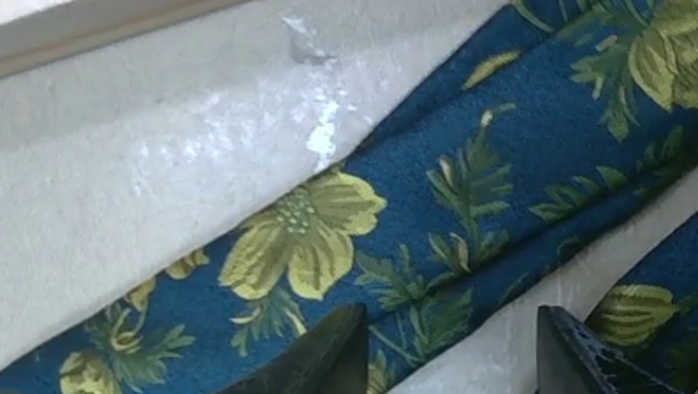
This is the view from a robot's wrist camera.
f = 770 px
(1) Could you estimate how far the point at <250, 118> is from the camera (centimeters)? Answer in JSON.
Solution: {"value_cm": 18.6}
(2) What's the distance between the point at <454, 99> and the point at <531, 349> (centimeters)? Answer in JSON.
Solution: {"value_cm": 6.1}
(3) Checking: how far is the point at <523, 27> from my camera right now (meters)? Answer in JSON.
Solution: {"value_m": 0.152}
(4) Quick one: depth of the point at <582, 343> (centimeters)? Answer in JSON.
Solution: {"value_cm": 11.8}
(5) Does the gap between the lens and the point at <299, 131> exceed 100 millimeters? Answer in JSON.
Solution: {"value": true}
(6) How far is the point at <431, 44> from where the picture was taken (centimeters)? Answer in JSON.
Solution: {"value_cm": 16.7}
